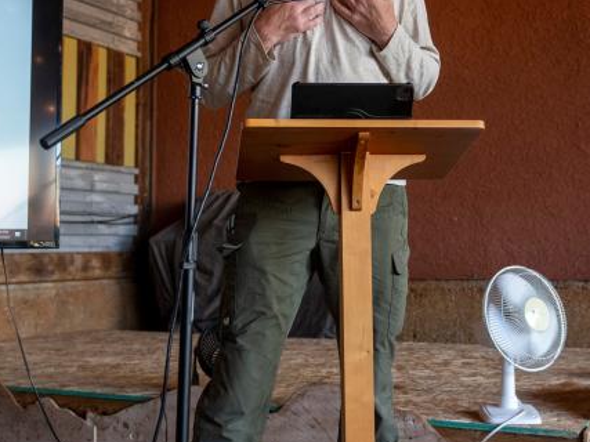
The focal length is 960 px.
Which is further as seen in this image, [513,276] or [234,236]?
[513,276]

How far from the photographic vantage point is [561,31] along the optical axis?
19.5 feet

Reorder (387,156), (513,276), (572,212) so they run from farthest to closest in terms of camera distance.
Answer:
(572,212), (513,276), (387,156)

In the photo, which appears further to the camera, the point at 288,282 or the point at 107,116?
the point at 107,116

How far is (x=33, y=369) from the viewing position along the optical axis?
4.31 metres

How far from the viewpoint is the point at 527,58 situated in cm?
603

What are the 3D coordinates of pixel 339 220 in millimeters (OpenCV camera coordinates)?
(95, -3, 2049)

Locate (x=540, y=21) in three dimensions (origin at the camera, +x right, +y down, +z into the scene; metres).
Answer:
(1.56, -1.27, 6.00)

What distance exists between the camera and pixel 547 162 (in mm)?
5961

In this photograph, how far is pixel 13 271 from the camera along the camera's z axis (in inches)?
233

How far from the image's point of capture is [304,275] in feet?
7.41

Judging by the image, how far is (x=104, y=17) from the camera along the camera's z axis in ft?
21.8

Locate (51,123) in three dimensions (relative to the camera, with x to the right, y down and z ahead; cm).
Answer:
(-72, -29, 284)

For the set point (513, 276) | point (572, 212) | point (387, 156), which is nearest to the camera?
point (387, 156)

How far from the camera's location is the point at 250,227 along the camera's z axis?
87.0 inches

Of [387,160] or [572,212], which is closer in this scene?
[387,160]

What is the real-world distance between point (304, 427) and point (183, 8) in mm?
4513

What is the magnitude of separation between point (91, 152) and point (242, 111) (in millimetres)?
1079

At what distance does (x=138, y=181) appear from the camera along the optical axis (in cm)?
701

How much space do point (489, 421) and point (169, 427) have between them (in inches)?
43.8

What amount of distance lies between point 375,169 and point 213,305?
4.33m

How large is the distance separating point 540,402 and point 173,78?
4450 mm

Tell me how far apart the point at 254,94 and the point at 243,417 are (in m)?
0.78
